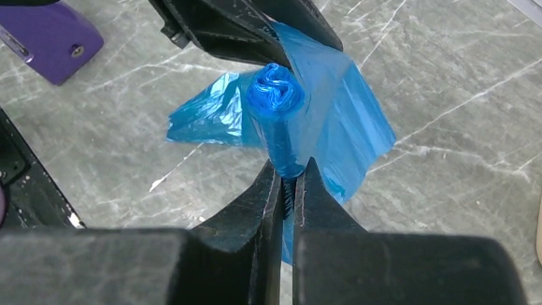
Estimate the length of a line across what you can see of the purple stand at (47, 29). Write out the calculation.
Real size ≈ 9.9 cm
Endpoints: (20, 57), (70, 7)
Size in pixels = sqrt((70 - 20)^2 + (57 - 7)^2) = 71 px
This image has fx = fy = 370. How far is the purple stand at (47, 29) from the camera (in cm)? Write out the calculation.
Depth = focal length * real size / size in pixels = 370 * 9.9 / 71 = 51.6 cm
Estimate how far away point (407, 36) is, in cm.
57.3
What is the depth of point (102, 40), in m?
0.60
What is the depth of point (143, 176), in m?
0.54
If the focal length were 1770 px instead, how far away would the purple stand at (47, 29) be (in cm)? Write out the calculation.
Depth = focal length * real size / size in pixels = 1770 * 9.9 / 71 = 246.8 cm
